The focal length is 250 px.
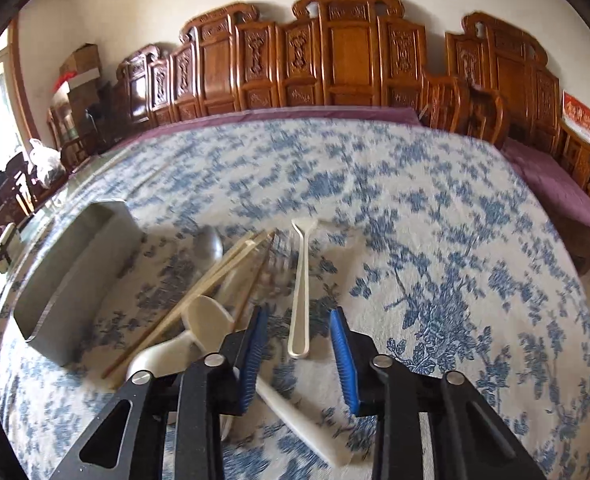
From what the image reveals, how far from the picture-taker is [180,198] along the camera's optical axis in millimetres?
326

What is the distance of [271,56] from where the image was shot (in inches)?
37.68

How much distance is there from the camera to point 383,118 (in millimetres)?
818

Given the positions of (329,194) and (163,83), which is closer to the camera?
(329,194)

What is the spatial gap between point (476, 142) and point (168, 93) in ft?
5.214

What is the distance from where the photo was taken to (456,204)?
0.252 m

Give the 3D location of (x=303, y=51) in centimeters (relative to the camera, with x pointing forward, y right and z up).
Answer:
(91.0, 3.9, 88.8)

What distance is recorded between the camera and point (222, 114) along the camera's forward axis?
114.7 centimetres

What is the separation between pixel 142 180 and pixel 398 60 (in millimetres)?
1090

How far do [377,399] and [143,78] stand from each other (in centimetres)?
192.9

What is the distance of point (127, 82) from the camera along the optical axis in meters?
1.202

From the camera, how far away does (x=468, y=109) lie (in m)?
0.421

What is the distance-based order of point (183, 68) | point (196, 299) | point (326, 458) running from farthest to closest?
point (183, 68)
point (196, 299)
point (326, 458)

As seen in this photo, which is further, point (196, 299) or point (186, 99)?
point (186, 99)

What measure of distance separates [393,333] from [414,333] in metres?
0.016

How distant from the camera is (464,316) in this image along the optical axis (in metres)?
0.153

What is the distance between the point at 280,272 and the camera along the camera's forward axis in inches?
8.17

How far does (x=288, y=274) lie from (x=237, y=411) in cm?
14.8

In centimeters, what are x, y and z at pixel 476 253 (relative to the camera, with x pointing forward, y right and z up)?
(19.5, 18.0, -1.0)

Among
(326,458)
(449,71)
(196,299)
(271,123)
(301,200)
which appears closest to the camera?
(326,458)

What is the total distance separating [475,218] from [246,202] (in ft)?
0.906

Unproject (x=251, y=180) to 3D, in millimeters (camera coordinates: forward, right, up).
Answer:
(332, -60, 83)

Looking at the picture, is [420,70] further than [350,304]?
Yes
